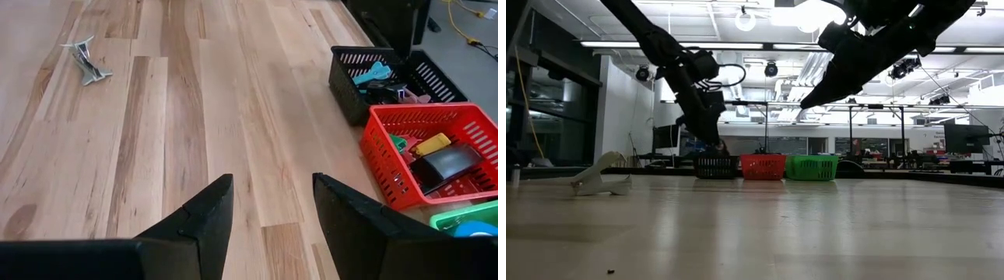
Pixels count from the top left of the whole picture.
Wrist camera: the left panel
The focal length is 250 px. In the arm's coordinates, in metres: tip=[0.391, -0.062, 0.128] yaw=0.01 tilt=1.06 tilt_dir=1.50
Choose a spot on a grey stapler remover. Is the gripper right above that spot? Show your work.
Grey stapler remover: pixel (86, 60)
Where the gripper would land: (244, 264)
Gap right in the image ≈ -0.205 m
Gap up in the image ≈ 0.219 m
Image right, in the arm's axes = (cos(yaw), sin(yaw)) = (cos(0.01), sin(0.01)) = (1.000, 0.010)
Image up, in the arm's axes = (-sin(yaw), cos(yaw)) = (-0.010, 1.000)
Move = gap right × image right + gap up × image up = -0.205 × (1.000, 0.010) + 0.219 × (-0.010, 1.000) = (-0.207, 0.217) m
Target = tip + move = (0.391, -0.062) + (-0.207, 0.217) = (0.184, 0.155) m
Distance to move = √((-0.207)² + 0.217²) = 0.300 m
Lined up (within 0.02 m)? 0.300 ≥ 0.02, so no
